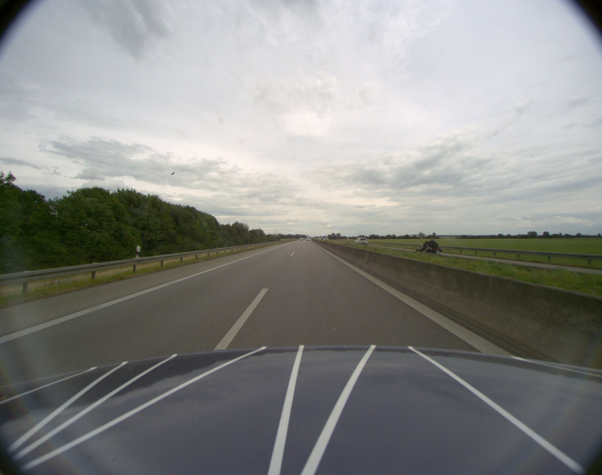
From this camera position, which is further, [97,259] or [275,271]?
[97,259]

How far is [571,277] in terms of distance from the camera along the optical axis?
9331 millimetres

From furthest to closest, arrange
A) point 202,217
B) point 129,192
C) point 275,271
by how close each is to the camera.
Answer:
point 202,217 > point 129,192 > point 275,271

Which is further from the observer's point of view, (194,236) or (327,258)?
(194,236)

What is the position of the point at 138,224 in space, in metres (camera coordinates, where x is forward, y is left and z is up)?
(40.69, 31.54, 2.94)

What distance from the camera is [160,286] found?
7772 millimetres

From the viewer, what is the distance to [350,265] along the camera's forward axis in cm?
1211

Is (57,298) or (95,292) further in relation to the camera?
(95,292)

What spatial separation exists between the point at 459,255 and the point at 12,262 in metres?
42.6

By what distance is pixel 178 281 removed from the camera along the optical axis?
8.67m

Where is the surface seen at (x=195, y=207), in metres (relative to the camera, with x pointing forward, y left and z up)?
(75.12, 37.76, 11.69)

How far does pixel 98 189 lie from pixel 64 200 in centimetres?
475

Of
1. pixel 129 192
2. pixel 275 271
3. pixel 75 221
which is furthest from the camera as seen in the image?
pixel 129 192

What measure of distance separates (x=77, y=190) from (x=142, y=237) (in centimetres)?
1162

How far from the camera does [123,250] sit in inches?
1333

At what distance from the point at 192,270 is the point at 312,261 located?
23.9 feet

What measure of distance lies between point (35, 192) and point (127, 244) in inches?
2228

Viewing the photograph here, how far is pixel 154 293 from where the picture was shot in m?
6.81

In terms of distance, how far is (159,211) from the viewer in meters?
48.2

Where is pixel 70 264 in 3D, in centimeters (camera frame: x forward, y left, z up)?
(2755, 3014, -321)

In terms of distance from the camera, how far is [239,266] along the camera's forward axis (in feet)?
42.0

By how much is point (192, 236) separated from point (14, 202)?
32579mm

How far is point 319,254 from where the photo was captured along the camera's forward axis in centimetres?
1992
